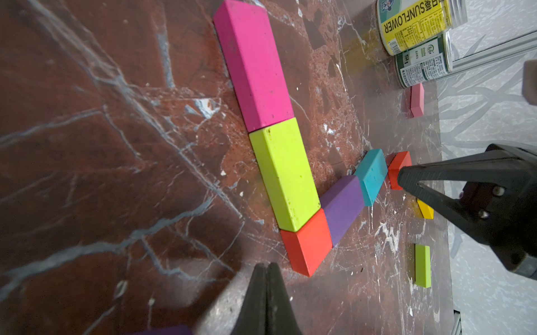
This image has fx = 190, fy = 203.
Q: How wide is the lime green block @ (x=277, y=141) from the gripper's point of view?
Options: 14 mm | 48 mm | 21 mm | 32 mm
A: 32 mm
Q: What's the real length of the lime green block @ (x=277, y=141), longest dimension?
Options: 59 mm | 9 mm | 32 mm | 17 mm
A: 59 mm
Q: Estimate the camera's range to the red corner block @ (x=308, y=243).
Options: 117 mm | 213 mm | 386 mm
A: 117 mm
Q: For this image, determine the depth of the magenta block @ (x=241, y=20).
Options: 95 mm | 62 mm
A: 95 mm
